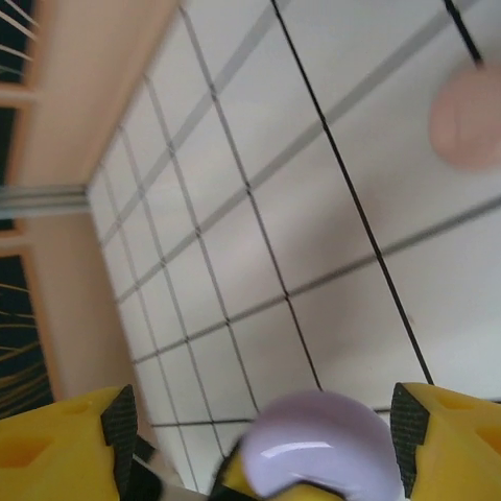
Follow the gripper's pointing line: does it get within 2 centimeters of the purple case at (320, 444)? No.
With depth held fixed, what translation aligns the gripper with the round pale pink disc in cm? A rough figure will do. 10 centimeters to the right and 5 centimeters up, roughly.
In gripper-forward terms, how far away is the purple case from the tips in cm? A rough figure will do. 1 centimeter along the approach axis.
